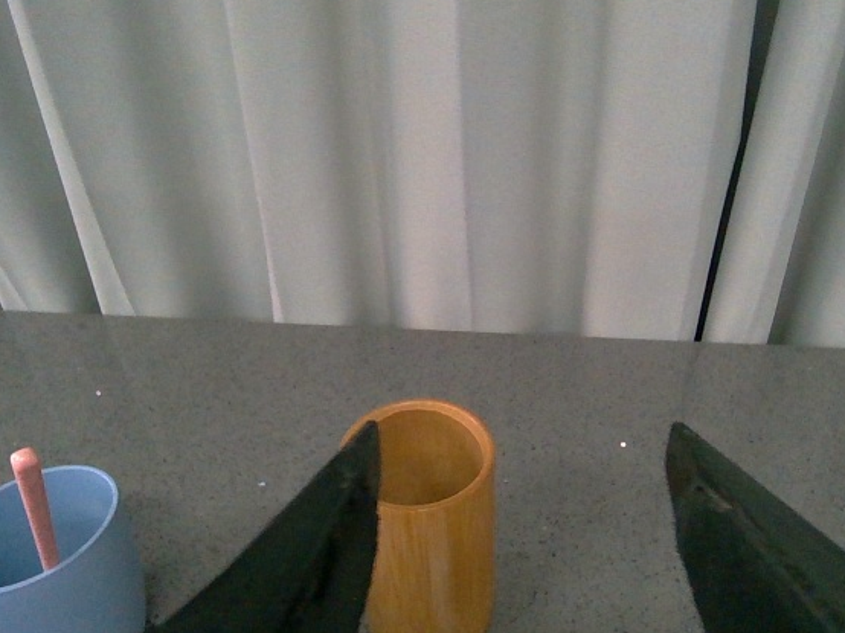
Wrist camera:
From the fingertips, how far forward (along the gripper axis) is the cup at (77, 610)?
The cup at (77, 610): 101 mm.
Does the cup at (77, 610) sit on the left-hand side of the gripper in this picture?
Yep.
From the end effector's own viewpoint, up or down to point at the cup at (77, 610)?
It has to go down to point at the cup at (77, 610).
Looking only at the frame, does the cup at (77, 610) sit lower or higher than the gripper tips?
In the frame, the cup at (77, 610) appears lower than the gripper tips.
